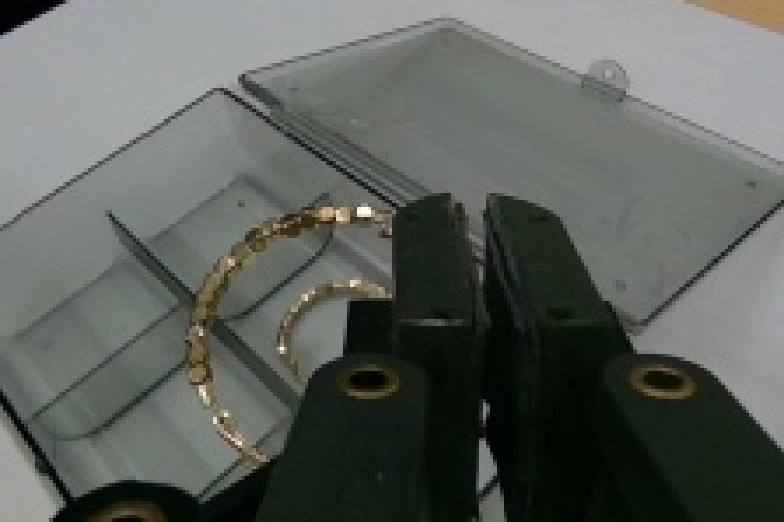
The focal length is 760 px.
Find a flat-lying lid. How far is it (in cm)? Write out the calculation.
Location: (439, 113)
Edges: (342, 45), (725, 250)
Apparent span = √((725 − 342)² + (250 − 45)²) = 434 px
Physical span ≈ 18.3 cm
Depth = focal length × physical span / apparent span = 760 × 18.3 / 434 = 32.0 cm
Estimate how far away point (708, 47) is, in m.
0.34
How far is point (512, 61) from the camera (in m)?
0.35
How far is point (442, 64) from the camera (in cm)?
35.0
